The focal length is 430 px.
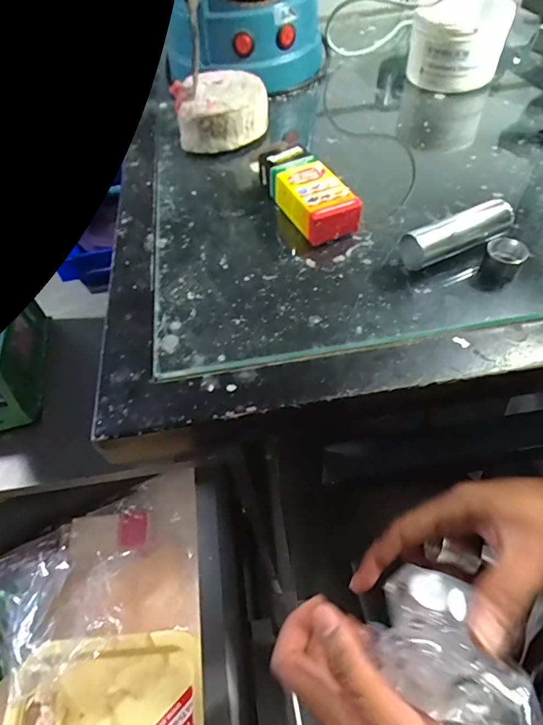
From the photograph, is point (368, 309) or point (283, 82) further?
point (283, 82)

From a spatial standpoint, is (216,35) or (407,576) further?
(216,35)

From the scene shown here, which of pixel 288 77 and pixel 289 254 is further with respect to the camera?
pixel 288 77

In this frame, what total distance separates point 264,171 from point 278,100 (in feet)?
0.575

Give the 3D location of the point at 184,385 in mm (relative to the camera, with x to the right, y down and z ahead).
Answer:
(-51, 14, 253)

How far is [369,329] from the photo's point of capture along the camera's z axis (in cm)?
26.7

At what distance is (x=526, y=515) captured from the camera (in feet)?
0.810

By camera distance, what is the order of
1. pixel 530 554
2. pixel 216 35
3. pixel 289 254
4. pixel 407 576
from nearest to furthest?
pixel 530 554 < pixel 407 576 < pixel 289 254 < pixel 216 35

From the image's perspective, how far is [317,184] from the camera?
31.8cm

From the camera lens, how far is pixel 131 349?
271 millimetres

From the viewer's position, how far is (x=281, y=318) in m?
0.279

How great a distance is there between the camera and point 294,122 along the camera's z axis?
49.3 cm

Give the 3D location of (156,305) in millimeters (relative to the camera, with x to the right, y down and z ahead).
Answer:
(-79, -39, 292)

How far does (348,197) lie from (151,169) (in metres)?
0.199

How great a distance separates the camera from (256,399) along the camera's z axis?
9.59 inches

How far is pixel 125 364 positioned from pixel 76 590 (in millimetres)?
306

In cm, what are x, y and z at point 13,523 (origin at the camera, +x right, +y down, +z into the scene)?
(-31.3, 19.5, 51.6)

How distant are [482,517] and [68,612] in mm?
390

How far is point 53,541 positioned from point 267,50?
0.572m

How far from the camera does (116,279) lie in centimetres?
31.4

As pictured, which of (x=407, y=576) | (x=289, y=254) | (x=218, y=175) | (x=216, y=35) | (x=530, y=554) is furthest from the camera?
(x=216, y=35)

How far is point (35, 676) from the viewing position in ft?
1.178

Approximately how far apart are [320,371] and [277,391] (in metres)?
0.029
